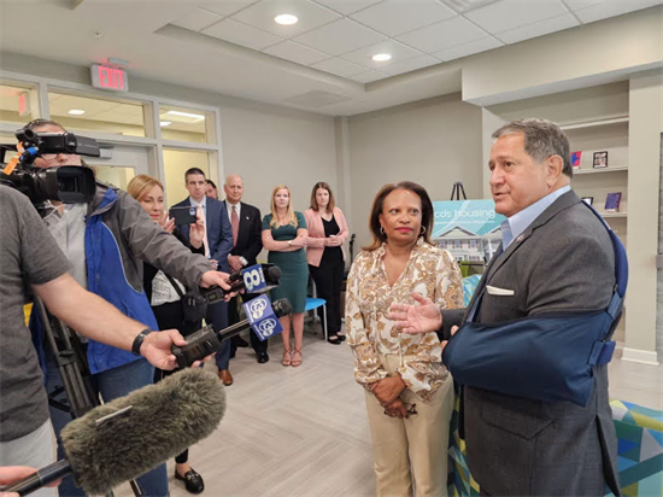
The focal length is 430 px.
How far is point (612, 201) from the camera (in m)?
4.008
